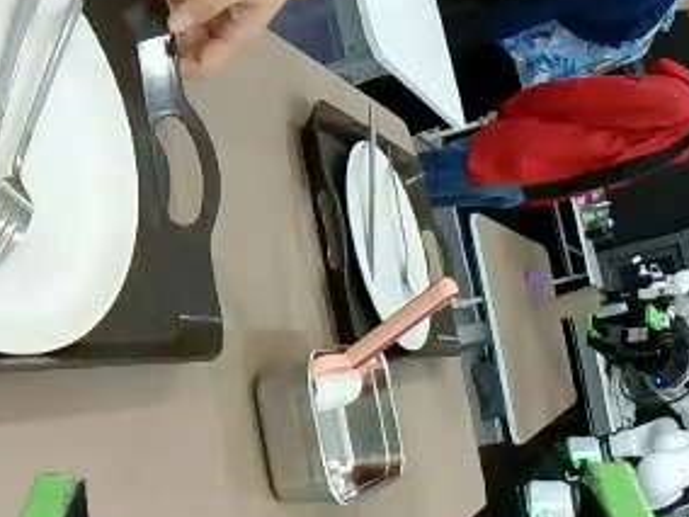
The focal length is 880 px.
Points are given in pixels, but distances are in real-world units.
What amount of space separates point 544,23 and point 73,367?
2551 millimetres

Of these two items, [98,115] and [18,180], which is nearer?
[18,180]

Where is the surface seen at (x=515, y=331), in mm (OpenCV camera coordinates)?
(459, 195, 2331)

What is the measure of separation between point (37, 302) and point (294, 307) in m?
0.37

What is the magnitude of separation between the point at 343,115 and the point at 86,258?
0.55 metres

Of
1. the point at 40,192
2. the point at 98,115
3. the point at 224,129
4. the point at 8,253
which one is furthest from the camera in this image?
the point at 224,129

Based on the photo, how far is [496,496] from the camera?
6.875 feet

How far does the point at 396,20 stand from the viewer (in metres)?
1.50

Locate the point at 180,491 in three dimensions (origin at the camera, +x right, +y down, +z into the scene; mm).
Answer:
(-109, 156, 568)

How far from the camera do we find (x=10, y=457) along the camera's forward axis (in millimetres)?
430

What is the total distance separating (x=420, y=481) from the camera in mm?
1011

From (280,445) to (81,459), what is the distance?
217 millimetres

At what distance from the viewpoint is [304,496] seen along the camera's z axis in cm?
66.6

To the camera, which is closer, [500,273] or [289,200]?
[289,200]

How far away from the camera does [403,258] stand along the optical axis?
1089 mm

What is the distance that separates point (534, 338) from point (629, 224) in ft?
6.99

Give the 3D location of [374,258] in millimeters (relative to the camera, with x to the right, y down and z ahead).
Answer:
(34, 0, 1001)

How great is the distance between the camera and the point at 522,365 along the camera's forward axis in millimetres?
2305

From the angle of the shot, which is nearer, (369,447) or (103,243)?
(103,243)

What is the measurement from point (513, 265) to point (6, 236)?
2144 mm

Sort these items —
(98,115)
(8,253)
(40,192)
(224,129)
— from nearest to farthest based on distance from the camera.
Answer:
(8,253), (40,192), (98,115), (224,129)

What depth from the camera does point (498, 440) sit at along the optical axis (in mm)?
2129

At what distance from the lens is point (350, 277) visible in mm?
916
